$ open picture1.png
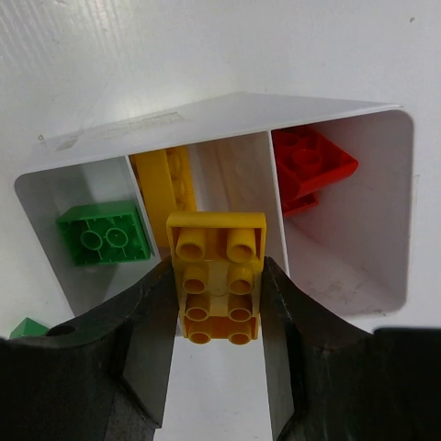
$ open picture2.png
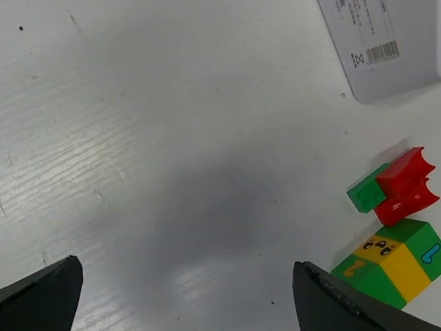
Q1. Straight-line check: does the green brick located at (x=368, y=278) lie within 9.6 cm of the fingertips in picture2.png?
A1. No

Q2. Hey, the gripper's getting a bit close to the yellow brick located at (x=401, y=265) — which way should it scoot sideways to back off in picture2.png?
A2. left

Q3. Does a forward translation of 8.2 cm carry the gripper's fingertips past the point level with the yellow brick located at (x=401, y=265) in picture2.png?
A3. Yes

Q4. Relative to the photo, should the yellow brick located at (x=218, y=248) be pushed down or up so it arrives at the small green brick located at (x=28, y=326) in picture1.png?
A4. down

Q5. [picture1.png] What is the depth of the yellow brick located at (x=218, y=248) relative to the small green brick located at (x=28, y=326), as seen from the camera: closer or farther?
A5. closer

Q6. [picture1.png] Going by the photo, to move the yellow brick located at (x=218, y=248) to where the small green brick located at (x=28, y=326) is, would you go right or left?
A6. left

